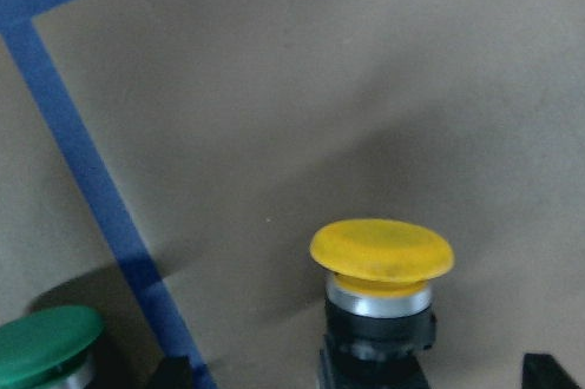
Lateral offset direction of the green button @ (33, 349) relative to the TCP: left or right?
Left.

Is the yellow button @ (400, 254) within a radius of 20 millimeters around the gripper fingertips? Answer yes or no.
no

